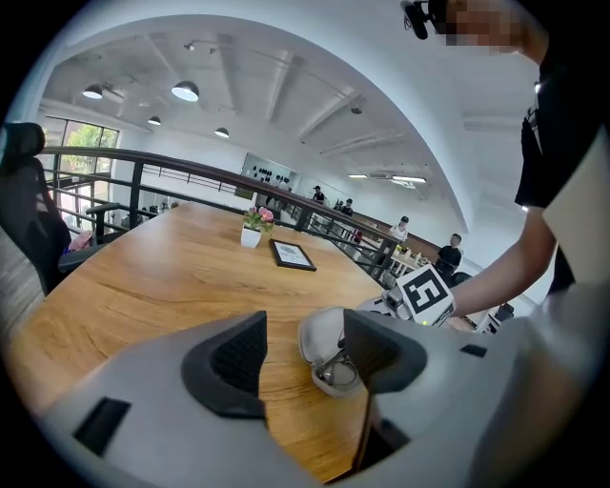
How far from the camera would you say point (334, 145) is? Give it in m.
Answer:
4.57m
How far from the camera would you say point (294, 158) is? Give it in m.
Answer:
5.01m
How far from the camera would you say point (243, 131) is? Give it in m.
Answer:
4.14m
How far from the camera would you say point (431, 275) is? Give it in m.
Answer:
0.17m
How far from the camera would you say point (235, 265) is? Give it in m.
Answer:
0.37m
How far from the camera would you say point (235, 137) is? Give it in m.
Answer:
4.17m
Range to point (196, 183)? Give it in m.
Answer:
4.27m
Estimate the real-world distance between point (334, 145) and point (235, 265). Give it in m.
Answer:
5.65m
